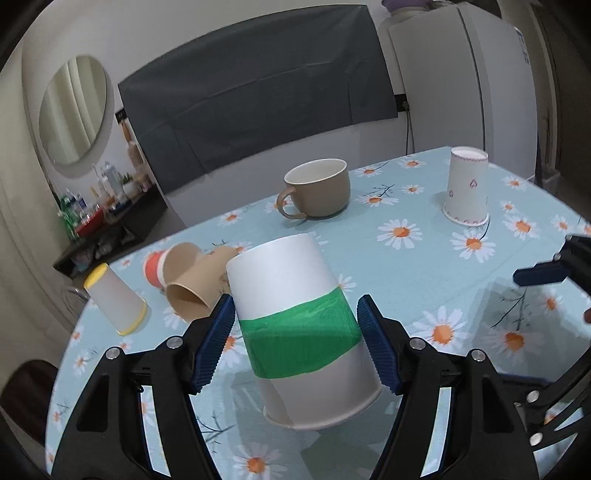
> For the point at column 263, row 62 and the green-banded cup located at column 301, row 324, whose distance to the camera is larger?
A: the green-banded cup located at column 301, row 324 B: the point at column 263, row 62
B
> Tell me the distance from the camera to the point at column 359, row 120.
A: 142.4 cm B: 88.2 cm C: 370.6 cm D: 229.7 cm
B
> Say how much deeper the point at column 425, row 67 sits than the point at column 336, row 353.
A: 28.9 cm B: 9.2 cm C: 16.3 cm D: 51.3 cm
D
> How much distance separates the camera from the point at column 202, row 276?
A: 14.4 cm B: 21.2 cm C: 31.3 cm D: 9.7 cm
B
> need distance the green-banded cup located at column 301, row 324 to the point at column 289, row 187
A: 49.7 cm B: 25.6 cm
B
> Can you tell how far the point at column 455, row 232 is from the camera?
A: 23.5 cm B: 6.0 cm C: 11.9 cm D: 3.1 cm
A
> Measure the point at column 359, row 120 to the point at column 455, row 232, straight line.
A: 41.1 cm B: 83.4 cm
B
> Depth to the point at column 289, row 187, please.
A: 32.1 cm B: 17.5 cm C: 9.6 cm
A
